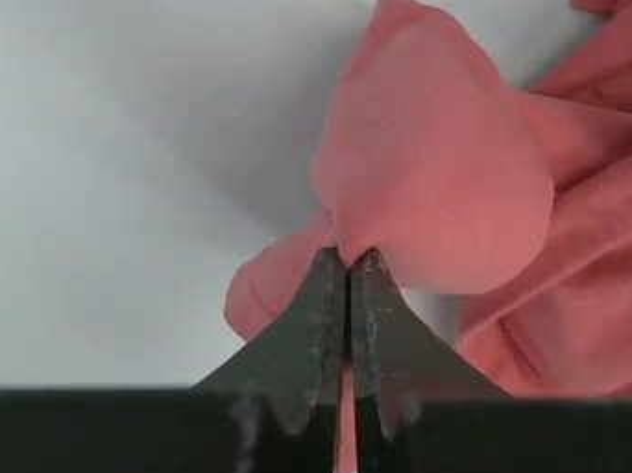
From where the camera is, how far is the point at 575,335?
295mm

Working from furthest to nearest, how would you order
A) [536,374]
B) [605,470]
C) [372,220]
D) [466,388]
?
1. [536,374]
2. [372,220]
3. [466,388]
4. [605,470]

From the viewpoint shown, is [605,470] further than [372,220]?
No

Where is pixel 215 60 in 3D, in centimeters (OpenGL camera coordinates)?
(-5.1, 8.8, -35.7)

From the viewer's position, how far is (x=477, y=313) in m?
0.308

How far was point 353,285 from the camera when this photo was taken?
12.3 cm

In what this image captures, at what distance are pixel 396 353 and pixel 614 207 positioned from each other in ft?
0.734

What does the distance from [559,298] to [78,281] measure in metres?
0.229

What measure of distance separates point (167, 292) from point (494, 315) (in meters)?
0.161

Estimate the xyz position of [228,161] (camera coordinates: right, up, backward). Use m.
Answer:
(-0.044, 0.037, -0.360)

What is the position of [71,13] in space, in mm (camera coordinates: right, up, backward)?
(-123, 111, -358)

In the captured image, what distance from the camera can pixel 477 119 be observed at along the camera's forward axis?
18.5 centimetres

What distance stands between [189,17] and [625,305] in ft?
0.793

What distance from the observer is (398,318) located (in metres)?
0.104

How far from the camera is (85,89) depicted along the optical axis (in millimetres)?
360

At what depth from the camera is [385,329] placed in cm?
10.0

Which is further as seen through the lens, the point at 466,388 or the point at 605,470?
the point at 466,388

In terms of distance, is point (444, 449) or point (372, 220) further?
point (372, 220)

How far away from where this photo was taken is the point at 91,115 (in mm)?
361

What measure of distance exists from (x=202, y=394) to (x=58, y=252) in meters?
0.352

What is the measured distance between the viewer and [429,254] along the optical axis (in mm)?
161

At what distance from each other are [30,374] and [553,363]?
9.87 inches

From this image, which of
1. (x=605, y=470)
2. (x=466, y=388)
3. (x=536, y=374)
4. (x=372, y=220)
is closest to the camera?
(x=605, y=470)
